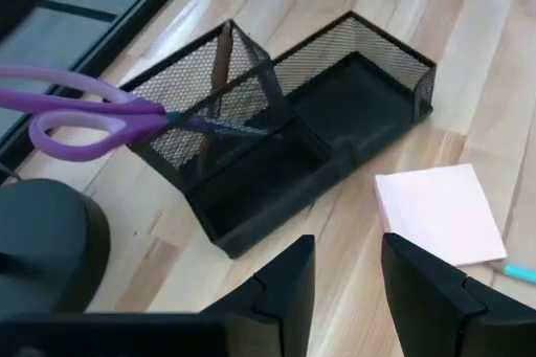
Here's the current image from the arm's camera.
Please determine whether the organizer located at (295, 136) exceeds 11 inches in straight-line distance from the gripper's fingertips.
no
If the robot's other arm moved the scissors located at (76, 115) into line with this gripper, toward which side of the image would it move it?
right
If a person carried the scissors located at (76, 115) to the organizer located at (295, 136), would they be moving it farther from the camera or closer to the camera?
farther
